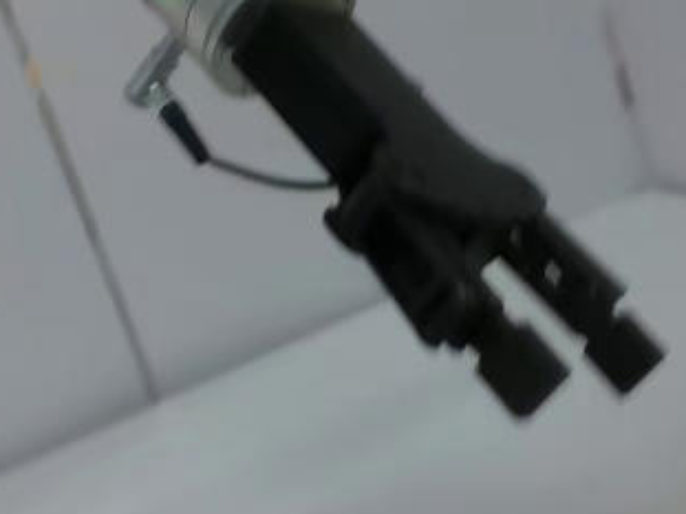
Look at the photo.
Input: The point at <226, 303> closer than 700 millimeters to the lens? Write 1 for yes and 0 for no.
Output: 0
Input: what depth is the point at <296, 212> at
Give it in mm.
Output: It's 943 millimeters away.
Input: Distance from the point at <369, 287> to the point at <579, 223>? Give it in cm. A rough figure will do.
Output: Around 17 centimeters, point to point.
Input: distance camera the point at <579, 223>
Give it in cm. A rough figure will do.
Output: Its depth is about 100 centimeters.
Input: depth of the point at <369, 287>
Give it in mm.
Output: About 971 millimeters.
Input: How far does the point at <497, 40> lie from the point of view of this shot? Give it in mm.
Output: Estimated at 966 millimeters.
